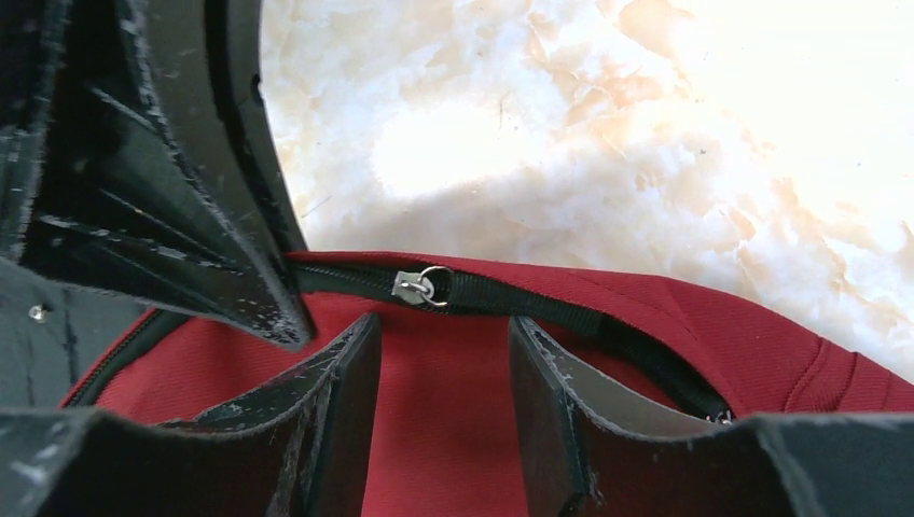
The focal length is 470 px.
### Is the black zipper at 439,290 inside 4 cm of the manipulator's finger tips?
yes

